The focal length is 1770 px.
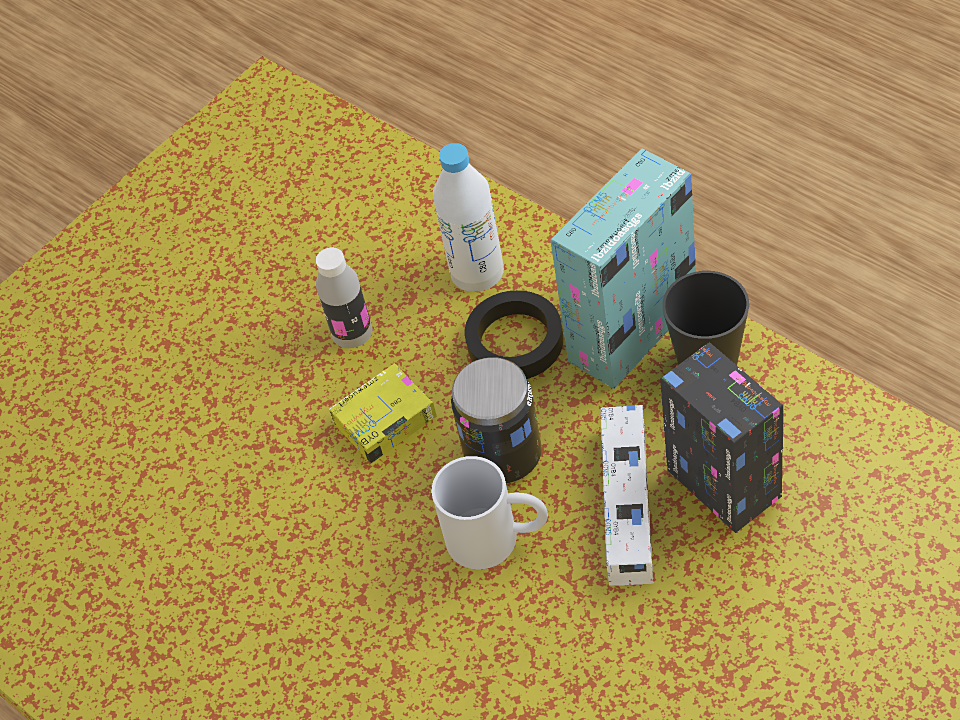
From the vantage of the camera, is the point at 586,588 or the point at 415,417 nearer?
the point at 586,588

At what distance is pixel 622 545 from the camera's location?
1716 mm

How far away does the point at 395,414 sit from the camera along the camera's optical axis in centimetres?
185.9

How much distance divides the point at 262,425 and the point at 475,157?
49.35 inches

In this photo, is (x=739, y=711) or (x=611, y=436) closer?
(x=739, y=711)

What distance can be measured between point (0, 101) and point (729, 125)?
1355 millimetres

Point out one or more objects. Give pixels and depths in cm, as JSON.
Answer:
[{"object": "bottle", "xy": [467, 222], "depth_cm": 188.6}]

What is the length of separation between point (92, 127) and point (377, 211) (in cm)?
132.6

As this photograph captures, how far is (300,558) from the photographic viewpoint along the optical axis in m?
1.802

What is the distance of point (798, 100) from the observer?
10.003 ft

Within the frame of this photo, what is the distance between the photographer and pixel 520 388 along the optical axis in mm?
1744

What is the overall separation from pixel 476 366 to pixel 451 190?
210mm

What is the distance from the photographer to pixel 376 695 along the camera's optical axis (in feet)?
5.577

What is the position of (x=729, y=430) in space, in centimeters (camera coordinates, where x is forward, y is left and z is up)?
(163.4, -23.1, -6.5)

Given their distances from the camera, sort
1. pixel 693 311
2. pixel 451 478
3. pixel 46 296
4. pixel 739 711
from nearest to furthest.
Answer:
pixel 739 711, pixel 451 478, pixel 693 311, pixel 46 296

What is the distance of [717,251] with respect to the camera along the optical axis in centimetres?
287.4

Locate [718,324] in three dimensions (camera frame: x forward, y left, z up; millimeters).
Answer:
(1874, -253, 38)

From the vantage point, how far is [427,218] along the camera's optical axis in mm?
2054
